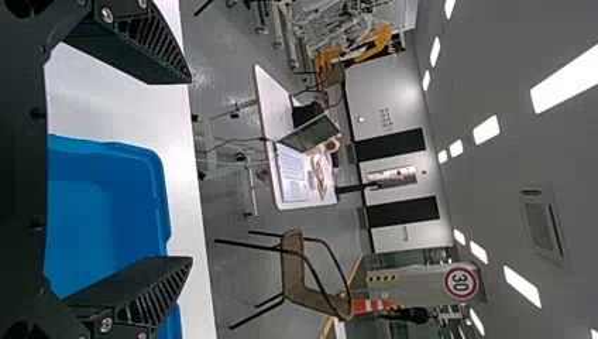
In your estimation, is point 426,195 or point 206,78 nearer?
point 206,78

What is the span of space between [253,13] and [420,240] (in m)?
8.678

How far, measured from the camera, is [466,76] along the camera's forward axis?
5.468 metres

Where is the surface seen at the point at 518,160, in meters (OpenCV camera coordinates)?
(2.835, -0.102, 4.014)

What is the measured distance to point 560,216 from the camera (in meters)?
3.205

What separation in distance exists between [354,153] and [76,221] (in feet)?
31.223

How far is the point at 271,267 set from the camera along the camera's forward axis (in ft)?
8.835

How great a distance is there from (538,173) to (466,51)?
8.732 feet

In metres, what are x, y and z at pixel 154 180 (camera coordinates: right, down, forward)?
(-0.199, 0.016, 0.407)

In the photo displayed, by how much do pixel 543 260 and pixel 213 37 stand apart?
4.534m

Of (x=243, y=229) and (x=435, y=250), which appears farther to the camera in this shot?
(x=435, y=250)

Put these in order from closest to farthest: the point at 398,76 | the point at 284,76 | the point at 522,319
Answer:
1. the point at 284,76
2. the point at 522,319
3. the point at 398,76

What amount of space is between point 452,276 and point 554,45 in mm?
3128

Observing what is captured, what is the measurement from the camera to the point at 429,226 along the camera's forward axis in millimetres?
9678

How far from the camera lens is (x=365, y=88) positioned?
360.58 inches

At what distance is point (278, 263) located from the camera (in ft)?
9.349

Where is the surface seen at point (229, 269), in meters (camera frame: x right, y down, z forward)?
(-0.500, 0.677, 2.048)

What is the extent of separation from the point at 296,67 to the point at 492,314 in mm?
6709

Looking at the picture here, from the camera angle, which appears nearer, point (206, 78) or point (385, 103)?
point (206, 78)

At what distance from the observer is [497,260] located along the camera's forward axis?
18.665 feet

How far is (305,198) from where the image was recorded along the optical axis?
1.509 meters

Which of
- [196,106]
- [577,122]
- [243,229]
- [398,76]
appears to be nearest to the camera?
[196,106]

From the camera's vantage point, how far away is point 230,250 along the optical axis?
2.104 m
